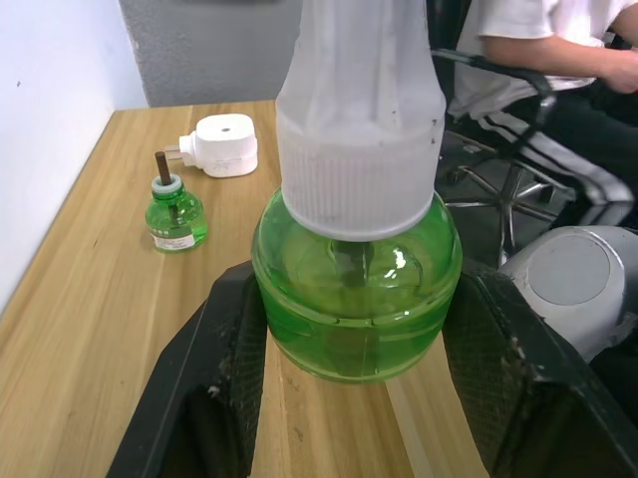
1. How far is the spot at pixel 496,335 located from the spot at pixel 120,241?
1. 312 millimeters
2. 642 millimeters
1
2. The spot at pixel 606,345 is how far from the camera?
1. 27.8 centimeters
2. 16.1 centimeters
1
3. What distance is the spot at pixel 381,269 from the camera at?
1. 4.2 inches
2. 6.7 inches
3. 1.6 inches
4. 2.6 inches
4
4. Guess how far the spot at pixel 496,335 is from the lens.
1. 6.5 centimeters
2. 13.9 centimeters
1
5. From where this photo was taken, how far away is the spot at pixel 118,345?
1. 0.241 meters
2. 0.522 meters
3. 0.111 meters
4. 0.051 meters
1
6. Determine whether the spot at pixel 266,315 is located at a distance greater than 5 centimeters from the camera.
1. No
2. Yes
2
